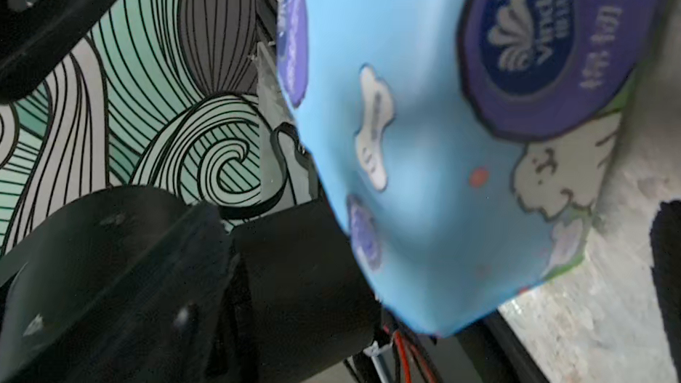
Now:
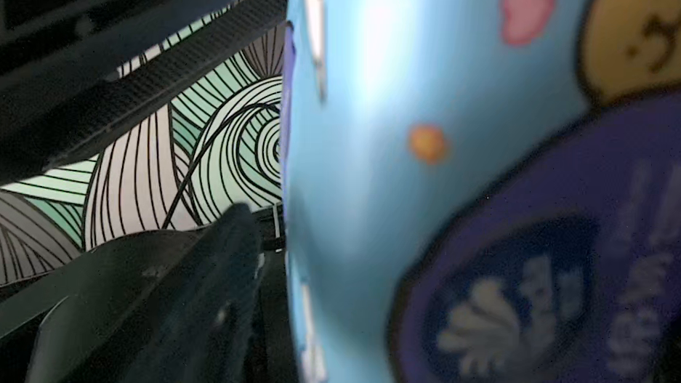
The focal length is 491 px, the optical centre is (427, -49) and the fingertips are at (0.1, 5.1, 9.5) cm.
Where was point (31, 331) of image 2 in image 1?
[0, 305]
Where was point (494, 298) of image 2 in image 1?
[522, 7]
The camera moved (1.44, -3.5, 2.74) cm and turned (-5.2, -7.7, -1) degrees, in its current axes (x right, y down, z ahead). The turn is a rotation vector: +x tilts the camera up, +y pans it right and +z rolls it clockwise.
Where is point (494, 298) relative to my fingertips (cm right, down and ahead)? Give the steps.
Same point in image 1: (522, 7)
Lens distortion: small
Without the rotation = (522, 7) rotated by (5.2, 7.7, 1) degrees = (591, -34)
Parallax in y = -34 - 298 = -332 px
Pixels from centre = -34 - (-49) = 15 px
Depth = (focal length * move down - pixels from centre * move ahead) / parallax = (491 * (-3.5) - 15 * 2.74) / (-332) = (-1718.5 - 41.1) / (-332) = -1759.6 / (-332) = 5.3 cm
Right of the camera ~ 0.7 cm
Down from the camera ~ 3.5 cm
Offset = (right, down, depth) - fingertips = (0.7, 3.5, 5.3) - (0.1, 5.1, 9.5) = (0.6, -1.6, -4.2) cm
Would the fingertips close on that exact spot? no
